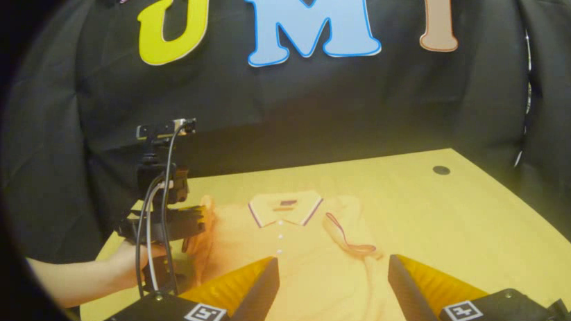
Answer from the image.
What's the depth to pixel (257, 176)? From the look of it, pixel (257, 176) is 68.4 centimeters from the camera.
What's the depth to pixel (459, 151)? From the look of it, pixel (459, 151) is 62.1 centimeters from the camera.
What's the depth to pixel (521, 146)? From the look of it, pixel (521, 146) is 46.7 centimeters from the camera.
